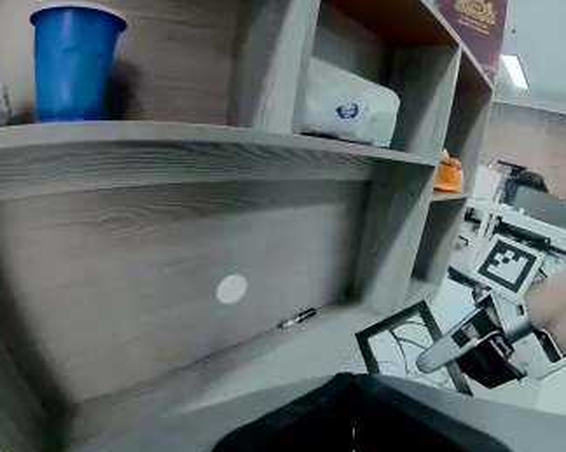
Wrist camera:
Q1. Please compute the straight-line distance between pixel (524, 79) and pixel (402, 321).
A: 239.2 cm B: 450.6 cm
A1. B

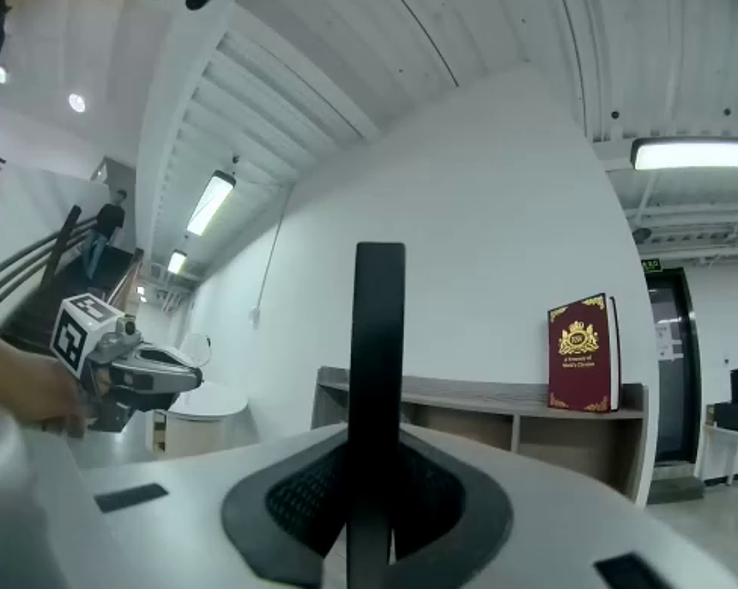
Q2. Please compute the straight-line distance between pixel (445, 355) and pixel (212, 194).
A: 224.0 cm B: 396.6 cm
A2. A

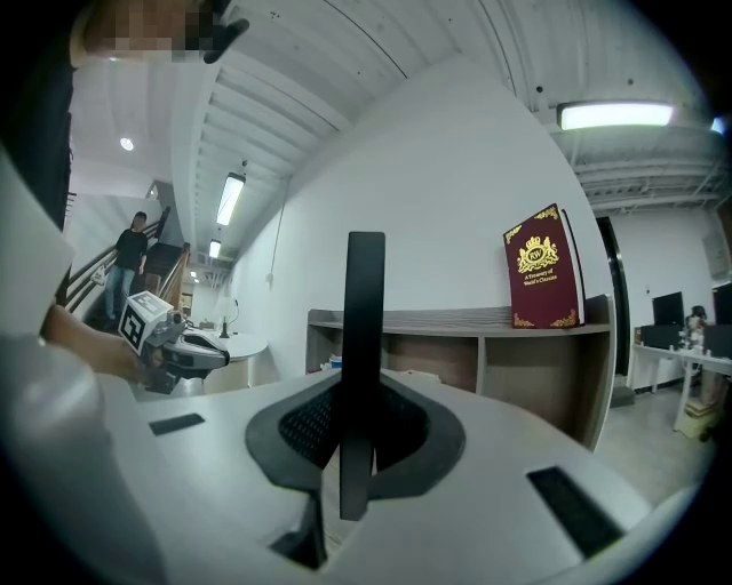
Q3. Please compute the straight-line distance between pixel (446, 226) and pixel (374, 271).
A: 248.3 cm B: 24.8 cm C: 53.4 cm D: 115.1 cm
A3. C

